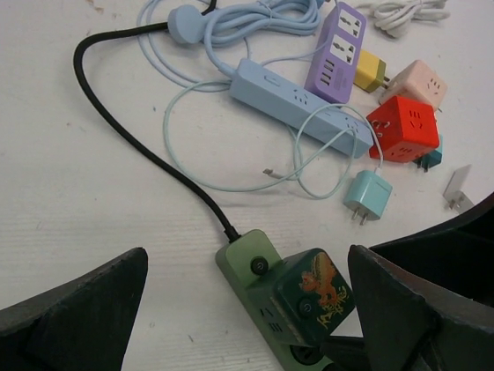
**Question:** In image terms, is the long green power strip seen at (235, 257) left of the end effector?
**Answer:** Yes

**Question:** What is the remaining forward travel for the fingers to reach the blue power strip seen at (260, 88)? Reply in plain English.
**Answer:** 0.231 m ahead.

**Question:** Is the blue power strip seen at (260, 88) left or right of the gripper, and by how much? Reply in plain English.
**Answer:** That's 0.003 m to the right.

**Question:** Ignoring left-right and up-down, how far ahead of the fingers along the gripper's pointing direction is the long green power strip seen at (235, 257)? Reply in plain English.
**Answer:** Roughly 0.078 m.

